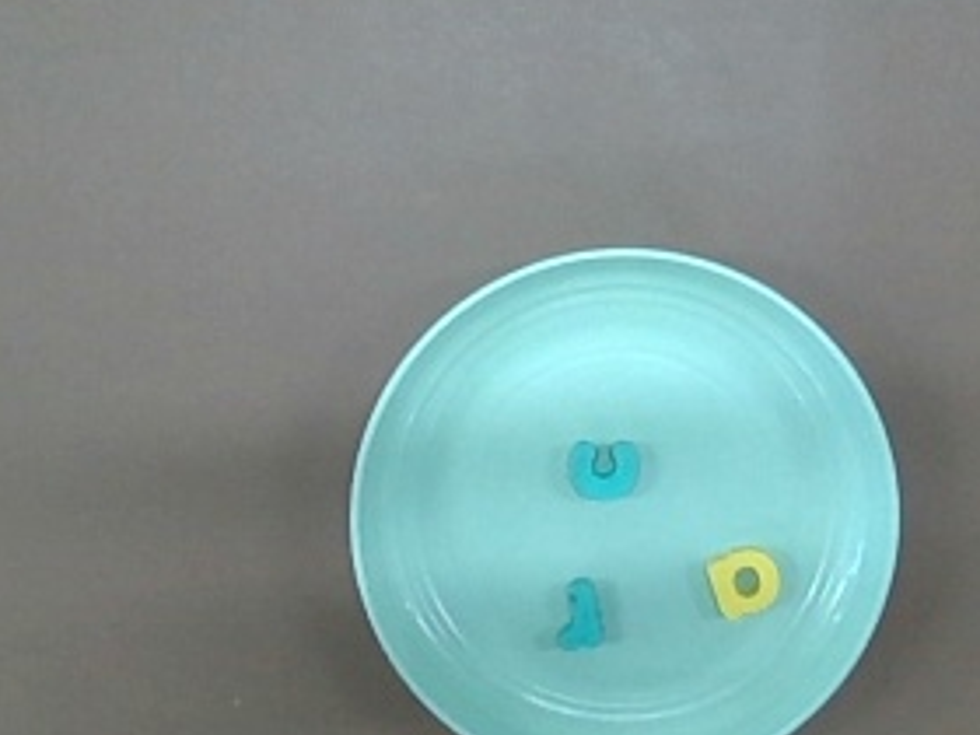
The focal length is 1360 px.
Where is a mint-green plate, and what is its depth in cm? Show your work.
Position in the image: (670, 355)
Edge pixels: (351, 519), (897, 519)
Apparent size = 897 - 351 = 546 px
True size ≈ 19.6 cm
Depth = focal length * true size / apparent size = 1360 * 19.6 / 546 = 48.8 cm
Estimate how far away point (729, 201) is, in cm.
50.5
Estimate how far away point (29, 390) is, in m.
0.511
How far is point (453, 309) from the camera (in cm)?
50.8
